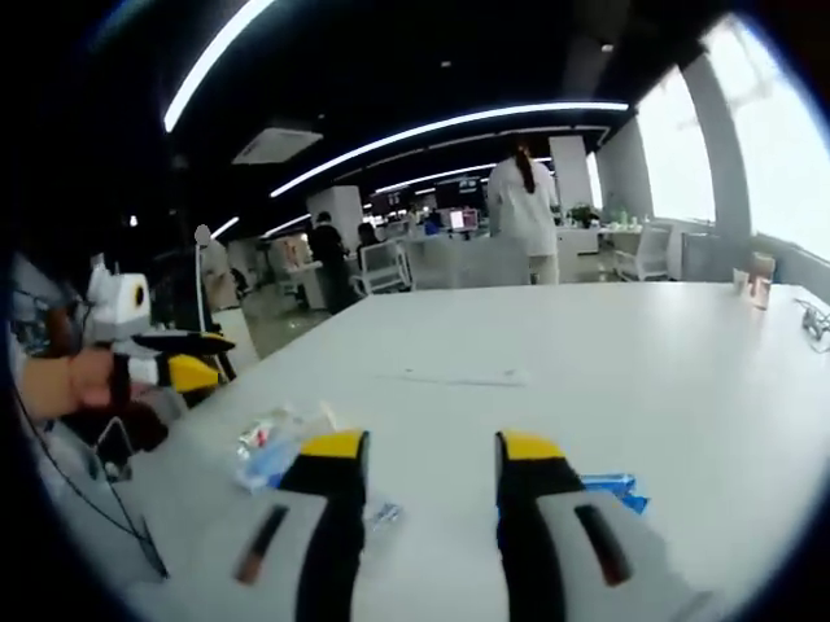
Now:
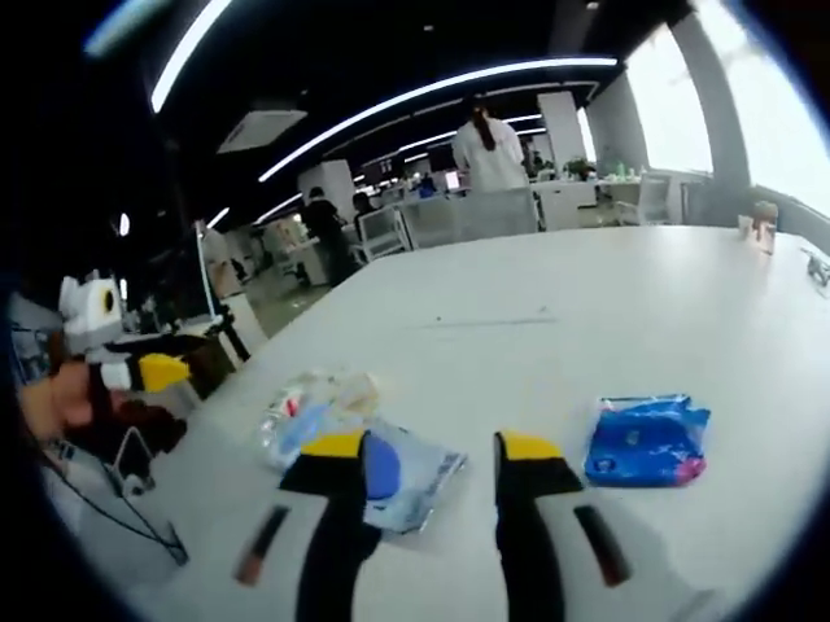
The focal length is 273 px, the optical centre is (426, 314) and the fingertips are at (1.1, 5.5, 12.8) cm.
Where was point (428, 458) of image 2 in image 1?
[374, 502]
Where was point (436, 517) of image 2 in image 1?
[375, 552]
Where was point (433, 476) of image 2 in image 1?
[375, 518]
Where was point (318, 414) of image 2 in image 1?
[282, 448]
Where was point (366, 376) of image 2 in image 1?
[328, 421]
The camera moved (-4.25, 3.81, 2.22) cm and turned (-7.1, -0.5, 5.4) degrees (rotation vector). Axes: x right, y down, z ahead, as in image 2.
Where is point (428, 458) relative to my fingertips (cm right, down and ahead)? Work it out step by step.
Same point in image 1: (374, 502)
Lens distortion: too large to triangulate
Depth ≈ 25.3 cm
Right of the camera ≈ 0.2 cm
Down from the camera ≈ 14.8 cm
From the fingertips = (right, down, depth) − fingertips = (0.2, 14.8, 25.3) − (1.1, 5.5, 12.8) = (-0.9, 9.3, 12.5) cm
Between the fingers? no
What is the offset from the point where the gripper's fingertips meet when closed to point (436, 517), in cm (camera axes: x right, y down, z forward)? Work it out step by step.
Same point in image 1: (375, 552)
Lens distortion: too large to triangulate
Depth ≈ 19.6 cm
Right of the camera ≈ 0.9 cm
Down from the camera ≈ 18.4 cm
From the fingertips = (right, down, depth) − fingertips = (0.9, 18.4, 19.6) − (1.1, 5.5, 12.8) = (-0.2, 12.9, 6.8) cm
Between the fingers? no
